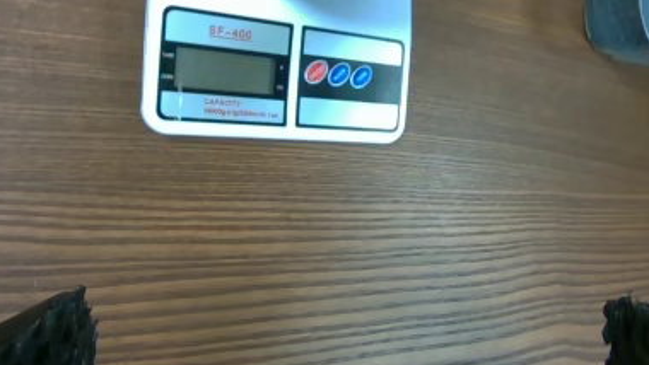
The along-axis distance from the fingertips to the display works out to 8 inches.
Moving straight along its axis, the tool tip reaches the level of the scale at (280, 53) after 8 inches.
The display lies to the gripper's left.
